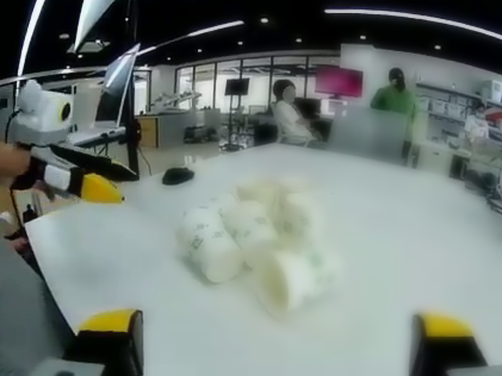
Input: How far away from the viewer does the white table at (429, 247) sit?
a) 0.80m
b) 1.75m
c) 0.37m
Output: c
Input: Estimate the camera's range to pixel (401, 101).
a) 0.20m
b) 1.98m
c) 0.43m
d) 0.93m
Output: b
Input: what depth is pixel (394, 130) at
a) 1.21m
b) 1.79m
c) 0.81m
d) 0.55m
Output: a
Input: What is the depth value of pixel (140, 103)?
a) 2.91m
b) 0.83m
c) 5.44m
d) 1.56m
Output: c
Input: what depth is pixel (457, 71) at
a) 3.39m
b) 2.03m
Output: a
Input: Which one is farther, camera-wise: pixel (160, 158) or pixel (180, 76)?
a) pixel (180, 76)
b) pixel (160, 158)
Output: a
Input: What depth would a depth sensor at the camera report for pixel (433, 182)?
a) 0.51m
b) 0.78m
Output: b
